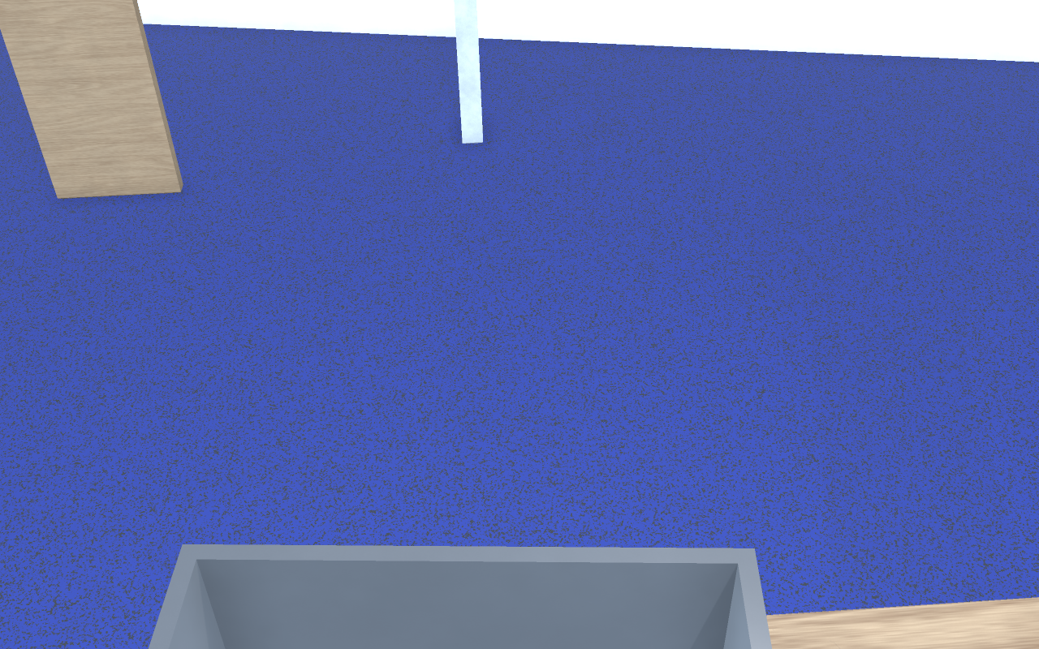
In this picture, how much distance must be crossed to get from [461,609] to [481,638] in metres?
0.028

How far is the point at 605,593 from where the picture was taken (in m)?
0.588

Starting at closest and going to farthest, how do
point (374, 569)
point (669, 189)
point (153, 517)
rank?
point (374, 569), point (153, 517), point (669, 189)

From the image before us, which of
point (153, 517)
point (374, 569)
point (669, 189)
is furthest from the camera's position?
point (669, 189)

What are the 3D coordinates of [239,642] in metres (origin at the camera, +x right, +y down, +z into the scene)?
(-0.158, 0.179, 0.625)

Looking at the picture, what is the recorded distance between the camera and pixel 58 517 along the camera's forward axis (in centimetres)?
179.4

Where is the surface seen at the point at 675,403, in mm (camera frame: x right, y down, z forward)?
(277, 140, 1970)

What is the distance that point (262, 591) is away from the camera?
23.40 inches

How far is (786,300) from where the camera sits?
7.180ft

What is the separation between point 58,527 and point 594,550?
144.5 centimetres

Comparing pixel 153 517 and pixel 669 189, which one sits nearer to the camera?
pixel 153 517

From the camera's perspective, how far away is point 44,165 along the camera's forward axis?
2.639 meters

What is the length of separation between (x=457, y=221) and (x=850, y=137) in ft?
3.231

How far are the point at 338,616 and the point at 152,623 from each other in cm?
115.3

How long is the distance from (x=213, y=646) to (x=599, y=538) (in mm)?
1181

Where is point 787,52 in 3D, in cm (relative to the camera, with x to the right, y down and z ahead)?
(72.8, -73.9, 301.7)

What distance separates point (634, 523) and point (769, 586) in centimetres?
23.0

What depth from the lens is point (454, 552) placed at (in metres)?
0.579

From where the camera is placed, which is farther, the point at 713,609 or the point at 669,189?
the point at 669,189

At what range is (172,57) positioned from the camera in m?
3.067

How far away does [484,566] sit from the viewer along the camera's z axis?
0.576 meters

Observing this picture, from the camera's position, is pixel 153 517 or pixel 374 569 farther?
pixel 153 517

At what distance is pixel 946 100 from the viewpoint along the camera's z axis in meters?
2.796
